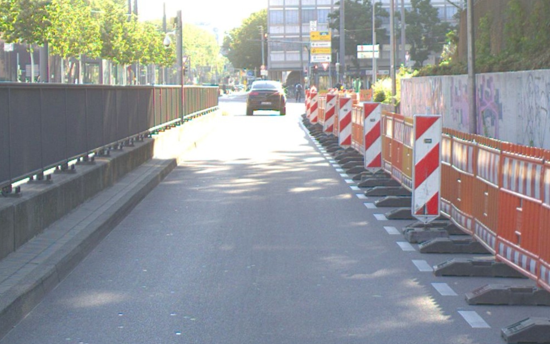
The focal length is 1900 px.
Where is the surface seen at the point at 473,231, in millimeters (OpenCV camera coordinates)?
(2110, 628, 20212)

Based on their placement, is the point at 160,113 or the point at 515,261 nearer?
the point at 515,261

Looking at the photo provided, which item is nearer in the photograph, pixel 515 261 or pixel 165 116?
pixel 515 261

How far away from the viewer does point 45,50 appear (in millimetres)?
70608

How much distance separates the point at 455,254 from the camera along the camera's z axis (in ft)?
59.7

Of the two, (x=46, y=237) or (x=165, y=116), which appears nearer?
(x=46, y=237)

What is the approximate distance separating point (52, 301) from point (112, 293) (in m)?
0.87

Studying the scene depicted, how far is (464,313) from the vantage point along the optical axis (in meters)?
13.6

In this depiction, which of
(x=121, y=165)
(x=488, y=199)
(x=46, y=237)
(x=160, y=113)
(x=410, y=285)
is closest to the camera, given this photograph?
(x=410, y=285)

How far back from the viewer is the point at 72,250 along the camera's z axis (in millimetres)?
16472

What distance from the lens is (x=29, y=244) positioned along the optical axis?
51.8 feet

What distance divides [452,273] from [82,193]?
5.43 meters

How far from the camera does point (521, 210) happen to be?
51.8 ft

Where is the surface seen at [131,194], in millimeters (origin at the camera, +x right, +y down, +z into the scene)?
(-1829, 287, 24228)

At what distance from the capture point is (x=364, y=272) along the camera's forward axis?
654 inches

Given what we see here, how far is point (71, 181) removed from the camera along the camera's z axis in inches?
789

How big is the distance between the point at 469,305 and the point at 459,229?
20.5 feet

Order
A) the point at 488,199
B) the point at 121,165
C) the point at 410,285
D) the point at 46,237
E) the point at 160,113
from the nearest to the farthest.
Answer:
the point at 410,285, the point at 46,237, the point at 488,199, the point at 121,165, the point at 160,113

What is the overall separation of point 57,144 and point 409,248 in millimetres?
3720

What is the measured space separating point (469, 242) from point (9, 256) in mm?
5374

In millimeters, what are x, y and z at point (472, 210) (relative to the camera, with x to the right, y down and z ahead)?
(2023, 396, 19512)

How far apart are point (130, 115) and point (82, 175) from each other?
7254 millimetres

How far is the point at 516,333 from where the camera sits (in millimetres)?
12392
